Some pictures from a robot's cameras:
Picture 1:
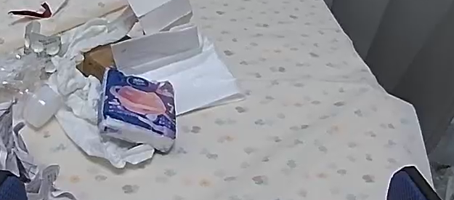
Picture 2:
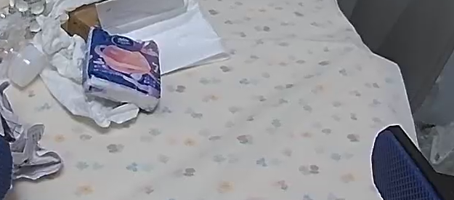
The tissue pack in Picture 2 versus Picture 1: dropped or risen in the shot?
risen
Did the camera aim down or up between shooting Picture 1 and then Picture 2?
down
